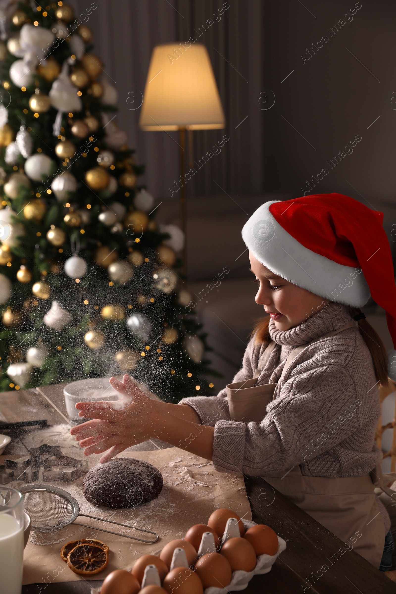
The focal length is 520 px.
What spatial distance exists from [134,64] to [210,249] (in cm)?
119

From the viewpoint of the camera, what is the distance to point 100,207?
2.01 m

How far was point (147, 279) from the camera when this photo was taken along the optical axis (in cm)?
231

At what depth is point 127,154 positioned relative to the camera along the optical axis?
2076mm

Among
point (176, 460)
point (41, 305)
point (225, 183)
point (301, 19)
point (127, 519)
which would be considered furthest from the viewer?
point (225, 183)

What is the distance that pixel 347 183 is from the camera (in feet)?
9.62

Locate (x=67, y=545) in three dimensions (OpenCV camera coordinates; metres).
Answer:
(-0.16, 0.31, 0.65)

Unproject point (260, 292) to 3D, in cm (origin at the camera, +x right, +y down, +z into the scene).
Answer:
(12, -1, 99)

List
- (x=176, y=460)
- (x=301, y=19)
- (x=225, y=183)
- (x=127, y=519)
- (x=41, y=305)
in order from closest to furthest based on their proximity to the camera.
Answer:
1. (x=127, y=519)
2. (x=176, y=460)
3. (x=41, y=305)
4. (x=301, y=19)
5. (x=225, y=183)

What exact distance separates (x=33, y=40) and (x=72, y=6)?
1.20m

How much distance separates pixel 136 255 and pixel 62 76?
2.34 feet

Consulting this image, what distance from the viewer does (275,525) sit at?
697 millimetres

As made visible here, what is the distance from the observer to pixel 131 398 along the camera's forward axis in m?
0.83

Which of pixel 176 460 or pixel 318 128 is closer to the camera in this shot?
pixel 176 460

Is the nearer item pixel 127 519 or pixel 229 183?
pixel 127 519

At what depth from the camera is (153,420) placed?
839 mm

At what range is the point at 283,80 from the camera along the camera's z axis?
10.7ft

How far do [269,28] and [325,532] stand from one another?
338 cm

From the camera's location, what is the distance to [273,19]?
330 cm

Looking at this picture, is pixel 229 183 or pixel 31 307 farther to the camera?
pixel 229 183

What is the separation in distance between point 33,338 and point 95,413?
1443 millimetres

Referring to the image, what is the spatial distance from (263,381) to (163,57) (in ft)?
5.95

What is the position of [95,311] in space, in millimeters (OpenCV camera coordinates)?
(-405, 59, 2043)
